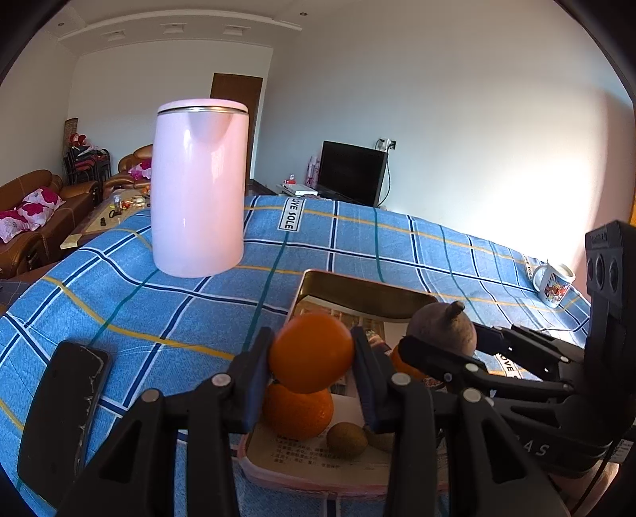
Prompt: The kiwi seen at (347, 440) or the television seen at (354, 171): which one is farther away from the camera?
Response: the television

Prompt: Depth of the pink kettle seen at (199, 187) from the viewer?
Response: 239 mm

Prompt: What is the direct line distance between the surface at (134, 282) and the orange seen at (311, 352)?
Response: 269 mm

